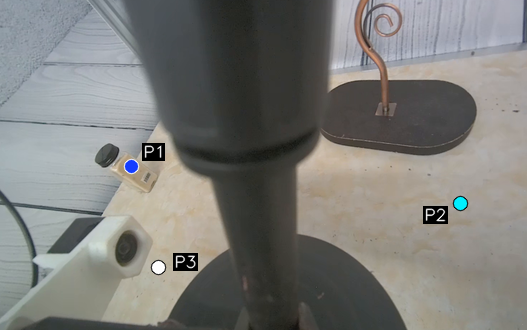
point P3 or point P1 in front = point P3
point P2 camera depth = 26.8 centimeters
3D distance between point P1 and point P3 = 19.2 centimeters
